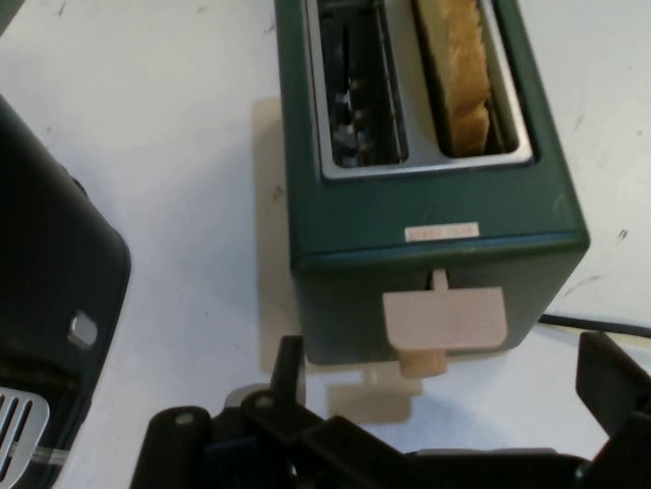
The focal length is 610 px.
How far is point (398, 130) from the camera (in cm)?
30.3
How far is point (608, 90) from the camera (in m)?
0.500
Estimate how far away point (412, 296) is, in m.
0.272
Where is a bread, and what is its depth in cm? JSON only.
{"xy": [460, 71], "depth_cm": 25.3}
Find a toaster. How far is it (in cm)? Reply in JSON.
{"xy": [427, 225], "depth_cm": 26.3}
